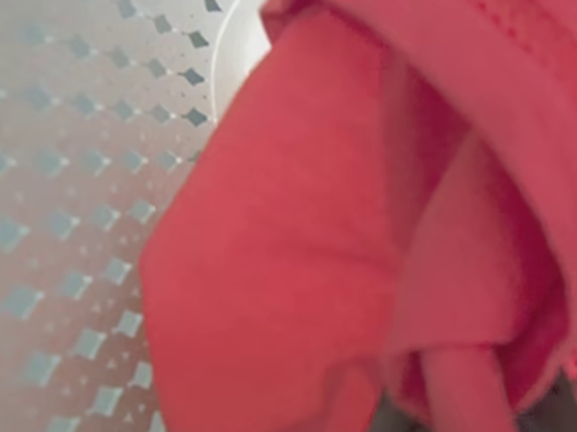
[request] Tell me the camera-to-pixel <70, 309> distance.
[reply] 146 mm from the camera.
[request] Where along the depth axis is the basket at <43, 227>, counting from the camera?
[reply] Roughly 144 mm from the viewpoint.
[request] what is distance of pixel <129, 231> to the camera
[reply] 165 mm.
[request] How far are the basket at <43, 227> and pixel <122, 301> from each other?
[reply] I'd say 24 mm.
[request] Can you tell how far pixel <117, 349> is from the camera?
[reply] Estimated at 153 mm.
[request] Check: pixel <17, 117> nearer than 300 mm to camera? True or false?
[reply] True
